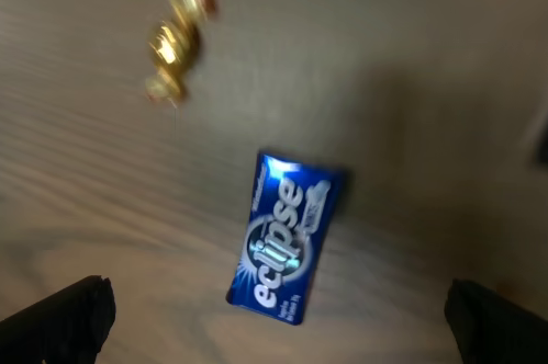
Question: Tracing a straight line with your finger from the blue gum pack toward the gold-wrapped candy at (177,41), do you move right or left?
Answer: left

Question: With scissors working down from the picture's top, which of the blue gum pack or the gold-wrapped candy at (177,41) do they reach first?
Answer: the gold-wrapped candy

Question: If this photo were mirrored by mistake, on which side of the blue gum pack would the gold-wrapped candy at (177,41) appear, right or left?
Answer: right

